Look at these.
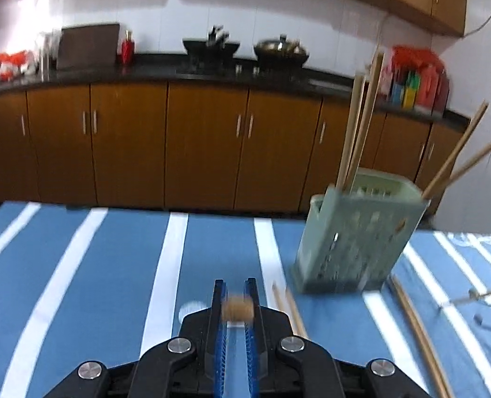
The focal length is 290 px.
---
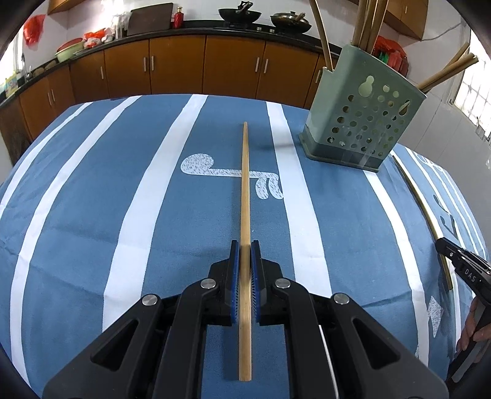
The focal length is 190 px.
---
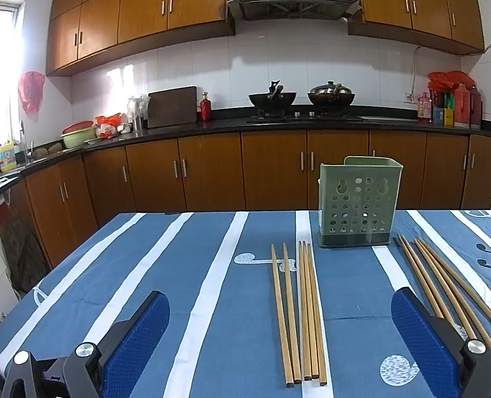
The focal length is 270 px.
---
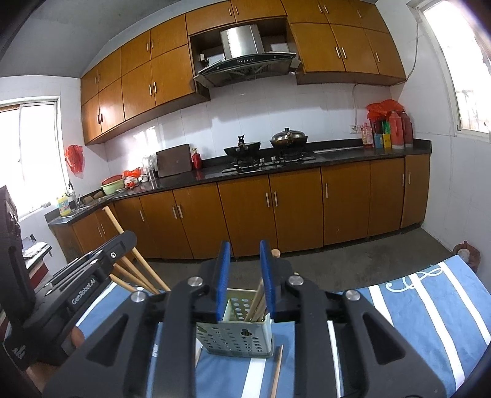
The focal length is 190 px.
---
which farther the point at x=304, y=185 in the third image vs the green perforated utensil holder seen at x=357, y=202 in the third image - the point at x=304, y=185 in the third image
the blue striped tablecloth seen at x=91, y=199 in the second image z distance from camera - 0.14 m
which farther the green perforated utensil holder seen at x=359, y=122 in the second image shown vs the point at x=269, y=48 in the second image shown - the point at x=269, y=48 in the second image shown
